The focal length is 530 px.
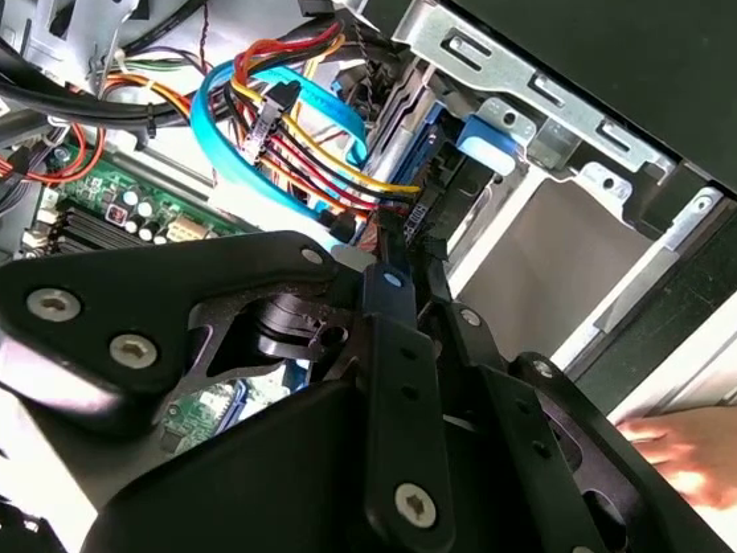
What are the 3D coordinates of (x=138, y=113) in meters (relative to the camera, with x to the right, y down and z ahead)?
(-0.105, -0.074, 0.239)

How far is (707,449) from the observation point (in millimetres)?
370

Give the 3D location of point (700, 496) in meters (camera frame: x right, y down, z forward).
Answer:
(0.233, 0.155, 0.360)

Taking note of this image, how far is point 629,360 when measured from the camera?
0.162 metres

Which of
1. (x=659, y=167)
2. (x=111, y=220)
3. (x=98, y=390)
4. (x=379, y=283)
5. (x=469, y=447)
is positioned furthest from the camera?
(x=111, y=220)

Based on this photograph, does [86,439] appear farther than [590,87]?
No

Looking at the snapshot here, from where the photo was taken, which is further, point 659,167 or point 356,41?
point 356,41

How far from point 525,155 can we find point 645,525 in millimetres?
99

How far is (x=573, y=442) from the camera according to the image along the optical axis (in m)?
0.106

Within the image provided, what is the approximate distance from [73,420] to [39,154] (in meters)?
0.265

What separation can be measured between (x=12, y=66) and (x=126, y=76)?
0.057 metres

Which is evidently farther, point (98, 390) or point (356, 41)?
point (356, 41)

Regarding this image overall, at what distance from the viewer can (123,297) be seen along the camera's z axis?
7.7 cm

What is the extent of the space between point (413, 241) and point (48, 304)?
0.110 metres

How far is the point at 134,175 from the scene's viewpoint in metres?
0.304

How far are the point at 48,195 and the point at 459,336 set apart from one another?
285 millimetres

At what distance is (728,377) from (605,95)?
347 millimetres

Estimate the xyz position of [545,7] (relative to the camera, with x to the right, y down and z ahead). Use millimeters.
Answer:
(40, -61, 119)

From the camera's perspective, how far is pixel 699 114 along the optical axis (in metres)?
0.129

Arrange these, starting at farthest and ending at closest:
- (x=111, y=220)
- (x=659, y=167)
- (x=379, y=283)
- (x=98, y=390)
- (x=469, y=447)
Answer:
1. (x=111, y=220)
2. (x=659, y=167)
3. (x=379, y=283)
4. (x=469, y=447)
5. (x=98, y=390)

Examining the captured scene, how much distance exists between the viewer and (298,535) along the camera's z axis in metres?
0.061

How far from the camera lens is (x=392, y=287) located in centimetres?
11.8

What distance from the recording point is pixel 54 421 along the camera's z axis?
0.066m
